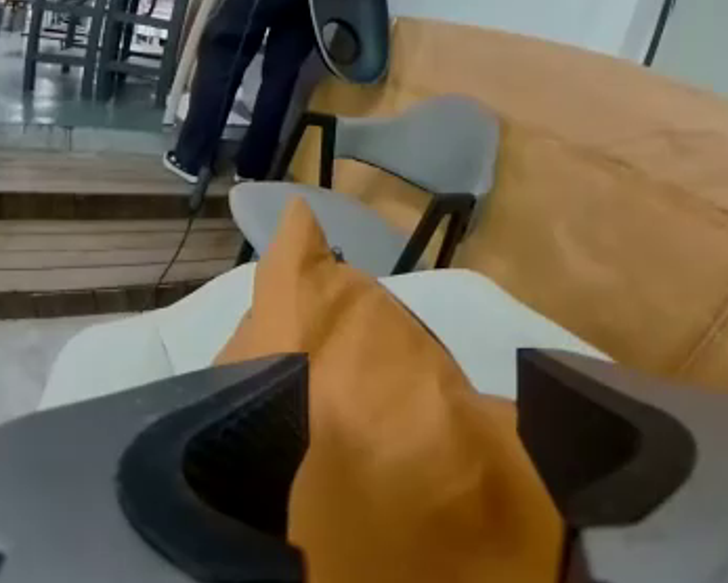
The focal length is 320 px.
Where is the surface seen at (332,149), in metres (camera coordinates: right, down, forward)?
(-0.096, -0.382, 0.813)

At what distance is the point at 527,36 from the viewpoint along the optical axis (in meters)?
0.547

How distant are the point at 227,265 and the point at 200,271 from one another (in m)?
0.088

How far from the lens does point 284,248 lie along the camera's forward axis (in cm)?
25.6

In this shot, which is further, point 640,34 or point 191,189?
point 191,189

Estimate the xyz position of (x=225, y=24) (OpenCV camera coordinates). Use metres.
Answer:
(-0.524, -0.867, 0.806)

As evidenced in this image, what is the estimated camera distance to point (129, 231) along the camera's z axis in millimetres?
928

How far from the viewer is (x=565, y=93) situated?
52.6cm

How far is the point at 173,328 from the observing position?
14.77 inches

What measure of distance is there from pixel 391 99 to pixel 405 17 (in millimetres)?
314

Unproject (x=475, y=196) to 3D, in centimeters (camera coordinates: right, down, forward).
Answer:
(19.6, -16.3, 51.8)

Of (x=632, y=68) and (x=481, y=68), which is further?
(x=481, y=68)

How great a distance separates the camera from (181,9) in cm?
108.5

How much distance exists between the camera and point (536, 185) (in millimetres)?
650

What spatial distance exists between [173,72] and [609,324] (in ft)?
6.875

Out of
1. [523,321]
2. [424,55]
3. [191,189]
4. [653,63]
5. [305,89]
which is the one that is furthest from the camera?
[305,89]

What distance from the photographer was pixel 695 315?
0.451 m

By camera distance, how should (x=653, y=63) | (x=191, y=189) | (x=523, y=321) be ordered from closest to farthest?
(x=523, y=321) < (x=653, y=63) < (x=191, y=189)

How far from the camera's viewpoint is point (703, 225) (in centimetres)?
39.7

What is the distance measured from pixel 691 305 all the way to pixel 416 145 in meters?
0.743

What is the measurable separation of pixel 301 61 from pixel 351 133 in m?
0.537

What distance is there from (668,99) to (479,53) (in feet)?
1.667

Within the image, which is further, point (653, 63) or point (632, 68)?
point (653, 63)
